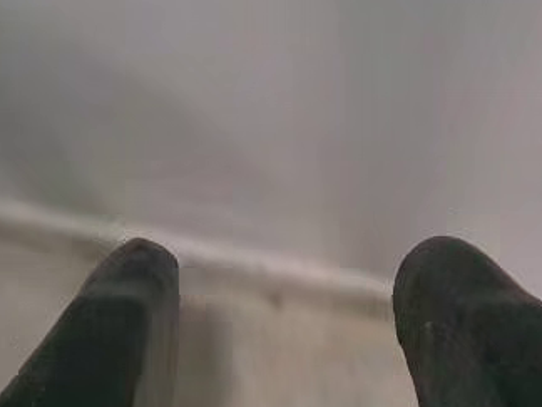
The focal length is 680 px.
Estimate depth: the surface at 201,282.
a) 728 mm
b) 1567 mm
a
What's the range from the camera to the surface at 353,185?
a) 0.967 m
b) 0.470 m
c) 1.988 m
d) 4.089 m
b
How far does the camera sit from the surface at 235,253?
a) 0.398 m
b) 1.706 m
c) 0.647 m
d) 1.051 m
c
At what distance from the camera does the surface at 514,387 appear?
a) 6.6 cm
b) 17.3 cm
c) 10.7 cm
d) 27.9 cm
a
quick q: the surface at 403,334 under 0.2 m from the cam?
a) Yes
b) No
a
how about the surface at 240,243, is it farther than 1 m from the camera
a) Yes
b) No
b
